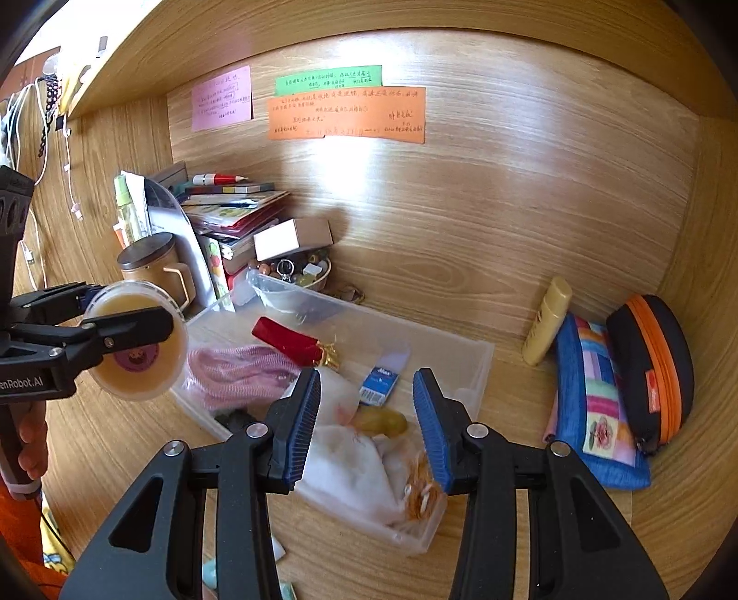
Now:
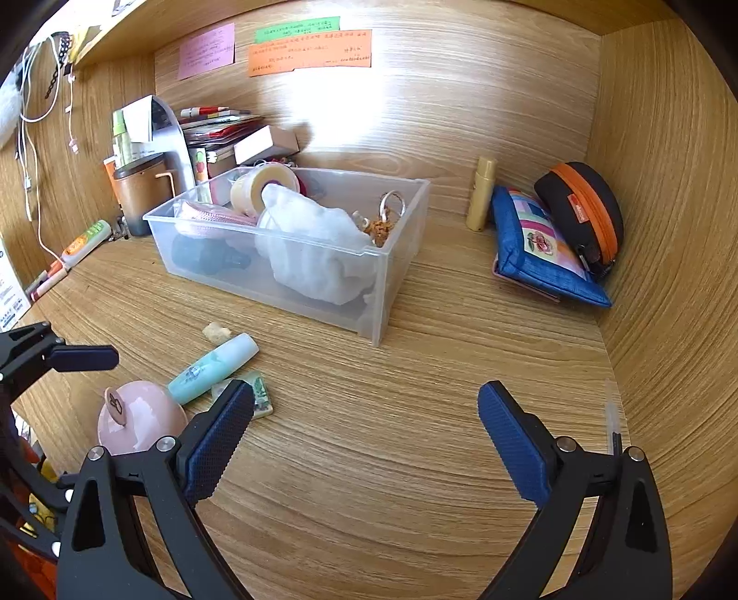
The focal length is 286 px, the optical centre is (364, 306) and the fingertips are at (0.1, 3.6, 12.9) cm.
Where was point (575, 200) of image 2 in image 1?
[652, 380]
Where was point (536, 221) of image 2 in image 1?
[603, 396]
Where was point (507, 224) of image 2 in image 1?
[572, 399]
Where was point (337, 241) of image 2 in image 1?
[372, 516]
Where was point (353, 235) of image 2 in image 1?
[390, 512]
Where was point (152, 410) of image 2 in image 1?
out of view
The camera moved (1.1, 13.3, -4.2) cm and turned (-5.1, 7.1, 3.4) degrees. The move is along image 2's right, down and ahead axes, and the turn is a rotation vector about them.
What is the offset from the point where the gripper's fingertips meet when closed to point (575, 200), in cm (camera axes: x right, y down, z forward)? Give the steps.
Same point in image 1: (652, 380)
Lens distortion: too large to triangulate
Depth ≈ 20.3 cm
Right of the camera ≈ 20.1 cm
Down from the camera ≈ -10.1 cm
Offset = (right, down, depth) − fingertips = (20.1, -10.1, 20.3) − (0.1, 3.6, 12.9) = (20.0, -13.7, 7.4) cm
Would closing now pinch that exact spot? no
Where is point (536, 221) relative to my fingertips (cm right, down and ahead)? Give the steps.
Same point in image 1: (603, 396)
Lens distortion: too large to triangulate
Depth ≈ 24.0 cm
Right of the camera ≈ 17.3 cm
Down from the camera ≈ -8.5 cm
Offset = (right, down, depth) − fingertips = (17.3, -8.5, 24.0) − (0.1, 3.6, 12.9) = (17.2, -12.1, 11.1) cm
Would closing now pinch that exact spot? no
